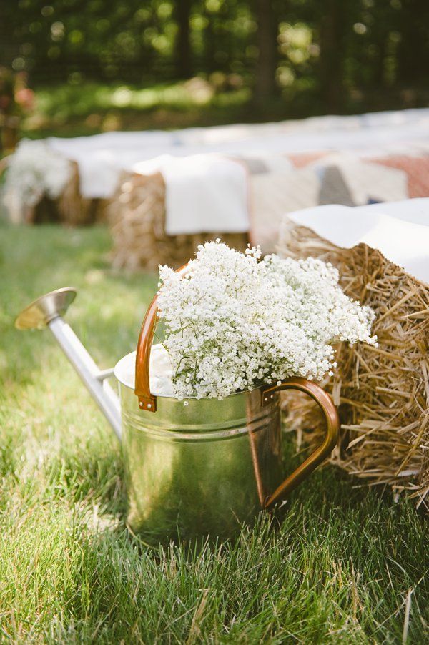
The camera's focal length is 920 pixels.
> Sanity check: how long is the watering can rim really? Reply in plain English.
18.3 cm.
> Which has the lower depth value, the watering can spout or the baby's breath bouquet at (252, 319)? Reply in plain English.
The baby's breath bouquet is closest.
